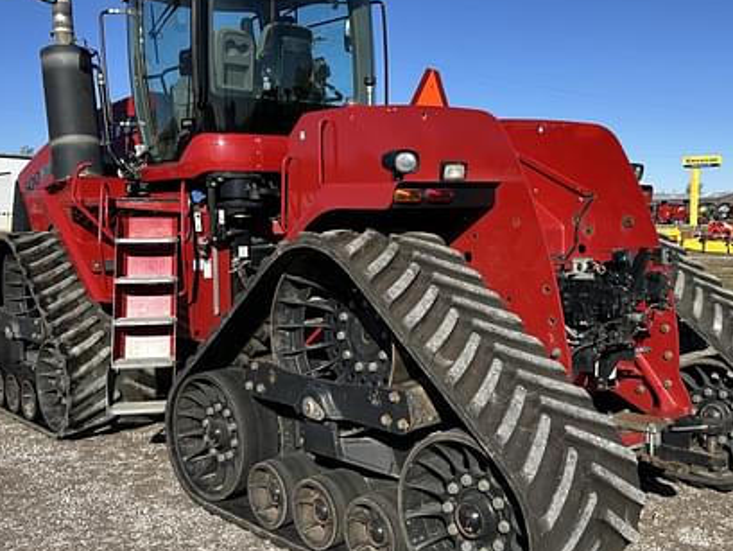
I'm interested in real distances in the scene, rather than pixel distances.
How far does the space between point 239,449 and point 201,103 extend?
2.22 meters

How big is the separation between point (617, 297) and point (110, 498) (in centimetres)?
348

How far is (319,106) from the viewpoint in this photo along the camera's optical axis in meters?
5.99

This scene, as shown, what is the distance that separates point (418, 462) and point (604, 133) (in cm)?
222

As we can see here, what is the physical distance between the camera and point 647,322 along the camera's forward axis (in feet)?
16.1

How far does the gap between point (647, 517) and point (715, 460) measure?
0.70 metres

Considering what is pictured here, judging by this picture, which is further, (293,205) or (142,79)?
(142,79)

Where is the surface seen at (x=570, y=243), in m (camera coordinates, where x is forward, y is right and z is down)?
(4.73, 1.13, -0.18)

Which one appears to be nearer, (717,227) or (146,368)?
(146,368)

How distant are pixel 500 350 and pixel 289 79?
287 centimetres

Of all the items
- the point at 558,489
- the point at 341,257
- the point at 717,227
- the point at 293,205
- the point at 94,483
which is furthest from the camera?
the point at 717,227

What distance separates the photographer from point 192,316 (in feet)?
20.8

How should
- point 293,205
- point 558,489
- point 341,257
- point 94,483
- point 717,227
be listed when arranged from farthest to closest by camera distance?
point 717,227
point 94,483
point 293,205
point 341,257
point 558,489

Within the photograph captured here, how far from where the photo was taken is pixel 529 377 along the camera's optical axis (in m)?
3.64

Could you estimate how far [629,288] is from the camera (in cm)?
460

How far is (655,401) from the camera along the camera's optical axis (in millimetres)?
4925

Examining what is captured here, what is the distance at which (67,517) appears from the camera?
5325 millimetres

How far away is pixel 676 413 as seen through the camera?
4828mm

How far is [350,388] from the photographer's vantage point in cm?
433

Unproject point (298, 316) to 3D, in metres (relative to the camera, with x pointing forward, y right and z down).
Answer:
(4.80, -0.38, 0.23)

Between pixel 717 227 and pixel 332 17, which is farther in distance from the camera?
pixel 717 227

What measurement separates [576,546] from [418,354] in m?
1.02

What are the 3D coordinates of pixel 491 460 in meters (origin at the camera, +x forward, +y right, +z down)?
(3.53, 0.52, 0.76)
